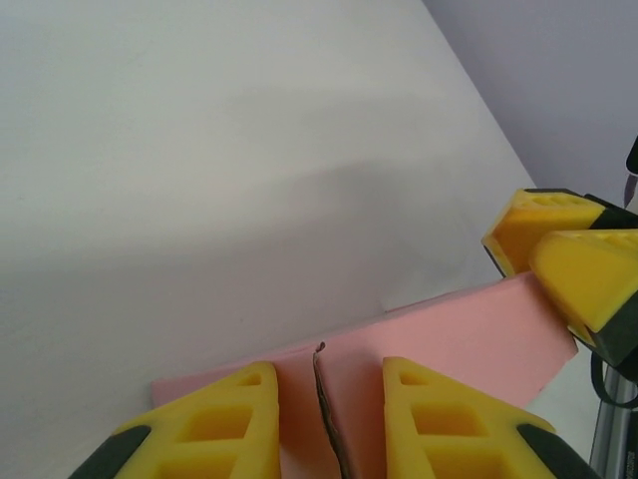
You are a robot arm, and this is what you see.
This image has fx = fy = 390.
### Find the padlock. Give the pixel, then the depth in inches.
not in the image

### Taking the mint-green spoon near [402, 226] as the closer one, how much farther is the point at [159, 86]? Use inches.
not found

